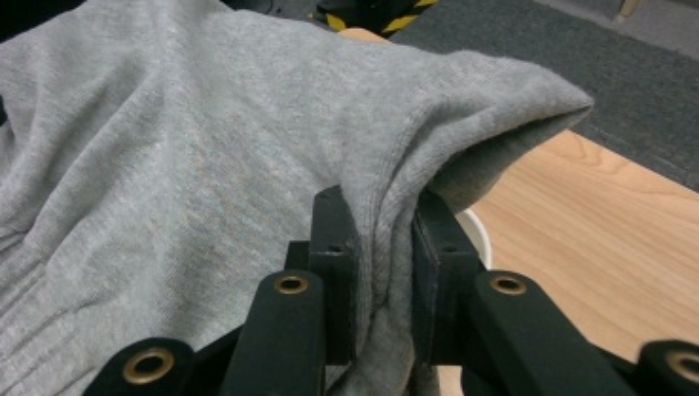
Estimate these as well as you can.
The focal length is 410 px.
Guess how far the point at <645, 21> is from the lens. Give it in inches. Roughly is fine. 48 in.
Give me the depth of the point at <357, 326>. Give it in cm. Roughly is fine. 8 cm.
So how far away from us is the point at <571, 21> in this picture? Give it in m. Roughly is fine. 1.27 m.
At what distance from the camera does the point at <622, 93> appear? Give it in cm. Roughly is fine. 110 cm.
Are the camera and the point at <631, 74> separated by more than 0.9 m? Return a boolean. True
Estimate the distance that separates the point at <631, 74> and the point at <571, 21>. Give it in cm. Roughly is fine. 27 cm.
